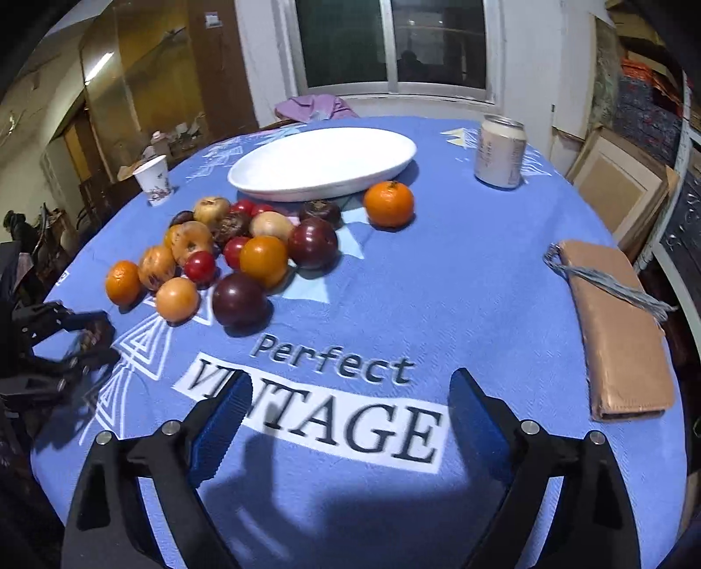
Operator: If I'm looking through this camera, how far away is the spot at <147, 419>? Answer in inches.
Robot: 5.0 in
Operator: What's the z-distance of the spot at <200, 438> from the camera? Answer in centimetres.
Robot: 6.4 cm
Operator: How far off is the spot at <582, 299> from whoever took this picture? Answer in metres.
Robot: 0.147 m
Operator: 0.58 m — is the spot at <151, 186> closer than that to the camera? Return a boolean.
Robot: true
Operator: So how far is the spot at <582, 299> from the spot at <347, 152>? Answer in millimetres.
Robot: 373 mm
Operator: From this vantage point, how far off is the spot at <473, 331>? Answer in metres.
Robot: 0.157 m
